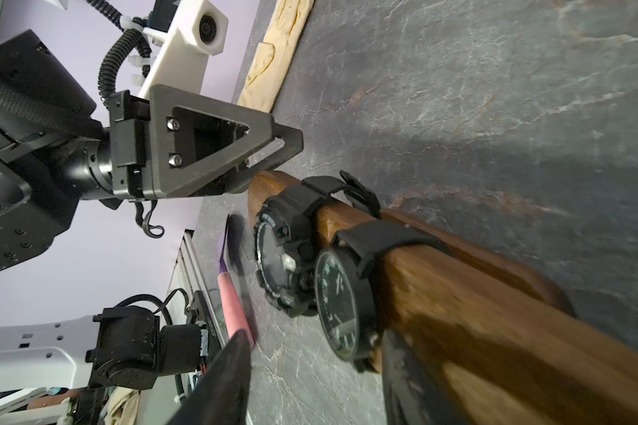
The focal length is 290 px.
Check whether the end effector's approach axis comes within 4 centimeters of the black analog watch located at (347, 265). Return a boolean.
true
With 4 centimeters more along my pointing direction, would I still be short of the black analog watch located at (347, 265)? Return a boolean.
false
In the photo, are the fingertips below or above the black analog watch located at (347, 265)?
below
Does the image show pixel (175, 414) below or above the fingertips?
below
